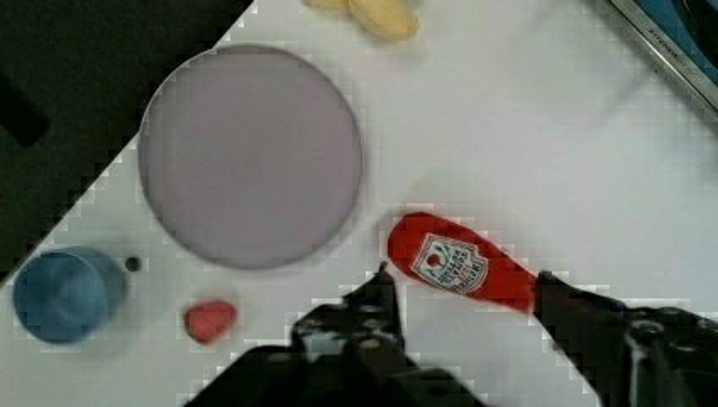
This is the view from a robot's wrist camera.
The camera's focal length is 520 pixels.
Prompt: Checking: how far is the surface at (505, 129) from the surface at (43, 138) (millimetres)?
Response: Around 1139 millimetres.

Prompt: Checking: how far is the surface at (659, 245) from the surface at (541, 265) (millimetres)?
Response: Around 141 millimetres.

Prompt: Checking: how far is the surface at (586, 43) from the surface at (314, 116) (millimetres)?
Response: Around 321 millimetres.

